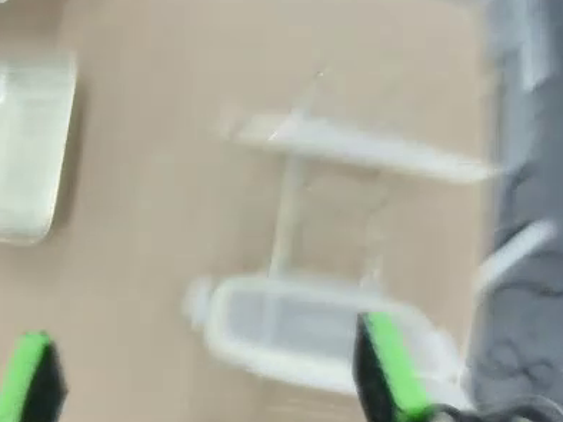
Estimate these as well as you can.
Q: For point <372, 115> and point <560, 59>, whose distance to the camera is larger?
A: Point <560, 59>.
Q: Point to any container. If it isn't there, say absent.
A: <9, 146>
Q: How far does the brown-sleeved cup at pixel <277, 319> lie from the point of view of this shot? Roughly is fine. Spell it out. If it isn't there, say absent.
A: absent
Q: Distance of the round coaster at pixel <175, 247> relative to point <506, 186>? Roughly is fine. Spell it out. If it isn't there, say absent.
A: absent
